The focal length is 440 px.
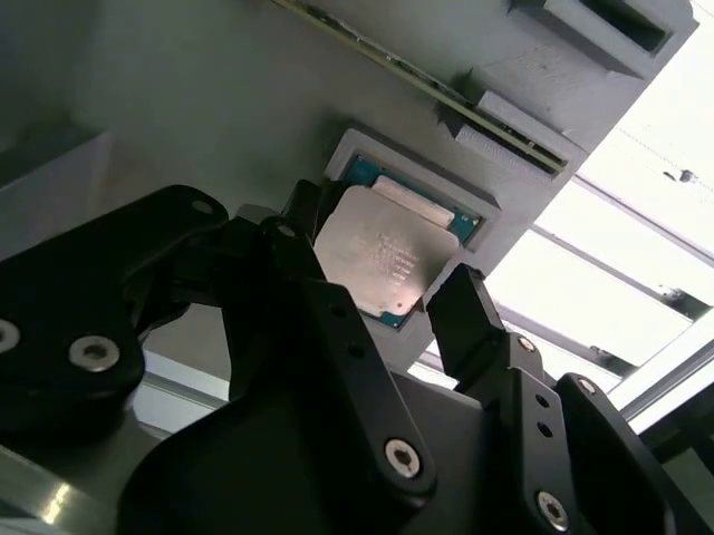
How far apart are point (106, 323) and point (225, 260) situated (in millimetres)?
38

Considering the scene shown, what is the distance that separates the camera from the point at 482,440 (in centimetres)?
8.2

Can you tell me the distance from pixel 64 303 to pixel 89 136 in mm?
99

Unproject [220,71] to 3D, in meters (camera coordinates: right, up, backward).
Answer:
(-0.041, 0.059, -0.134)

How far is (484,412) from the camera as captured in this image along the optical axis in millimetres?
90

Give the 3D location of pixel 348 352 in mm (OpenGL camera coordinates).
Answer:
(-1, -15, -77)

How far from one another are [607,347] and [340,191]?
0.143 m

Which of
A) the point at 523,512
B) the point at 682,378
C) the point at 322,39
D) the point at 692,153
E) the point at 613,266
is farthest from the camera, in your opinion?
the point at 682,378

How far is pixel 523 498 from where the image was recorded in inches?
2.51

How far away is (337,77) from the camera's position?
134 millimetres

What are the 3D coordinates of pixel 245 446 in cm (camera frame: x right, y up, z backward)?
(-1.5, -2.6, -6.2)

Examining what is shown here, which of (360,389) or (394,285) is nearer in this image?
(360,389)

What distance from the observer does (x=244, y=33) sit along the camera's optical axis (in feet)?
0.422

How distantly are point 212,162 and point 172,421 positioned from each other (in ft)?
0.500

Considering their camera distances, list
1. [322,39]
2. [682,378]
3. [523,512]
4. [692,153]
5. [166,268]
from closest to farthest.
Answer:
[523,512], [166,268], [322,39], [692,153], [682,378]

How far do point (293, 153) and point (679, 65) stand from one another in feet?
0.407

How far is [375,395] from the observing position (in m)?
0.070

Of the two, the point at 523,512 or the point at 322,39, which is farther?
the point at 322,39

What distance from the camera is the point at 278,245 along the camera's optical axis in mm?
105

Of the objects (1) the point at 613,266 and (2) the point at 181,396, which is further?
(2) the point at 181,396

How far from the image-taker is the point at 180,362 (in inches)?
7.89

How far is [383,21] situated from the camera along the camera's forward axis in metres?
0.126

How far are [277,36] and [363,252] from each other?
0.234 ft
